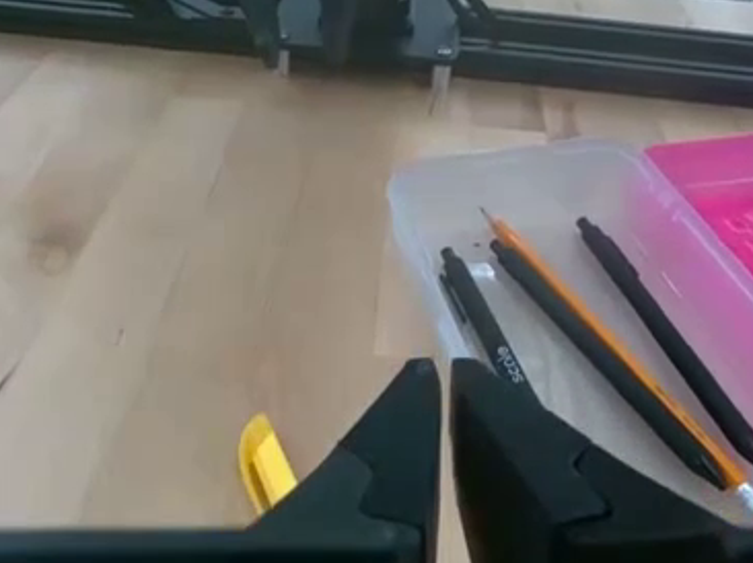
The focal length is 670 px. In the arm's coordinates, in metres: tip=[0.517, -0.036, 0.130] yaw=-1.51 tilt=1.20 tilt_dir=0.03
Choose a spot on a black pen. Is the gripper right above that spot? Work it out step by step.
Black pen: pixel (739, 432)
Spot straight below the gripper: below the image
Error right in the image: about 0.134 m
Error up in the image: about 0.085 m
Image right, in the arm's axes = (cos(yaw), sin(yaw)) = (cos(-1.51), sin(-1.51)) = (0.061, -0.998)
Image up, in the arm's axes = (-sin(yaw), cos(yaw)) = (0.998, 0.061)
Move = error right * image right + error up * image up = 0.134 * (0.061, -0.998) + 0.085 * (0.998, 0.061) = (0.093, -0.129) m
Target = tip + move = (0.517, -0.036) + (0.093, -0.129) = (0.610, -0.165) m
Distance to move = sqrt(0.093^2 + (-0.129)^2) = 0.159 m
Lined up (within 0.02 m)? 0.159 >= 0.02, so no
